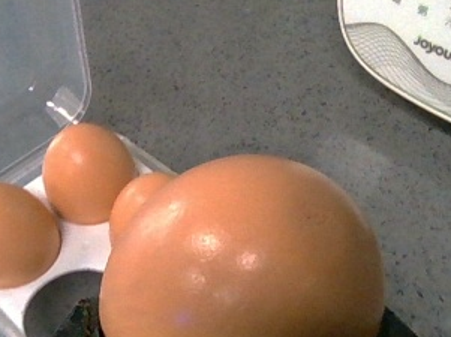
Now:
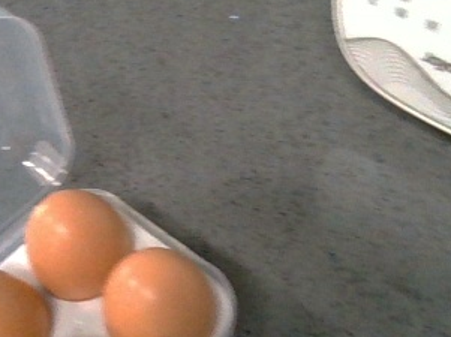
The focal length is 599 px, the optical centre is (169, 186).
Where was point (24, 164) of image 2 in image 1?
[47, 103]
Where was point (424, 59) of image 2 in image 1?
[415, 42]
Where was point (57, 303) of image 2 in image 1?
[67, 225]
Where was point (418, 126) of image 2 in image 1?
[407, 110]
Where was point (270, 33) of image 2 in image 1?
[279, 26]
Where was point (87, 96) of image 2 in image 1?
[105, 67]
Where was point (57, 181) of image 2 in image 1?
[75, 120]
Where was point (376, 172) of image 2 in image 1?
[366, 148]
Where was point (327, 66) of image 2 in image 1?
[329, 57]
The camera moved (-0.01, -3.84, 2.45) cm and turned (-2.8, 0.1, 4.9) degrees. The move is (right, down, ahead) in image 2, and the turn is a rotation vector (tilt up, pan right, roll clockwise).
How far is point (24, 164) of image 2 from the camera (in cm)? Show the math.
Match in image 1: (47, 103)
Lens distortion: small
Corrected for the turn = (47, 103) rotated by (2.8, -0.1, -4.9) degrees = (37, 84)
Disparity in y = 84 - 164 = -80 px
Pixels from centre = 84 - 186 = -102 px
Depth = (focal length * move down - pixels from centre * move ahead) / disparity = (599 * (-3.84) - (-102) * 2.45) / (-80) = (-2300.16 - (-249.9)) / (-80) = -2050.26 / (-80) = 25.6 cm
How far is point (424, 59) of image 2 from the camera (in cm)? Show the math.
Match in image 1: (415, 42)
Lens distortion: small
Corrected for the turn = (415, 42) rotated by (2.8, -0.1, -4.9) degrees = (403, -10)
Disparity in y = -10 - 59 = -69 px
Pixels from centre = -10 - 186 = -196 px
Depth = (focal length * move down - pixels from centre * move ahead) / disparity = (599 * (-3.84) - (-196) * 2.45) / (-69) = (-2300.16 - (-480.2)) / (-69) = -1819.96 / (-69) = 26.4 cm
